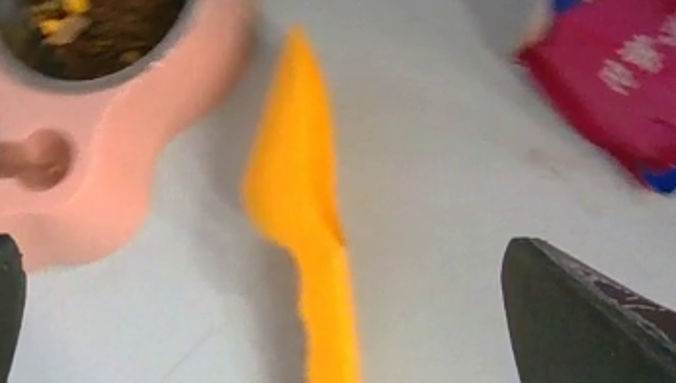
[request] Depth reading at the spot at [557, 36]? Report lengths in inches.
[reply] 16.1
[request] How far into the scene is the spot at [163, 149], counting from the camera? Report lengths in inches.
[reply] 18.4
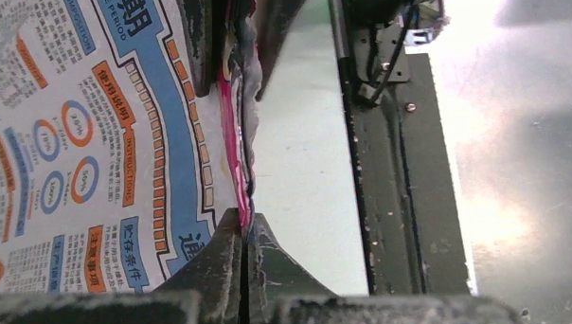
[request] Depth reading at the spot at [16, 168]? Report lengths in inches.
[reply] 9.2
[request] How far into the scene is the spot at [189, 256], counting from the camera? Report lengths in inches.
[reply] 6.1
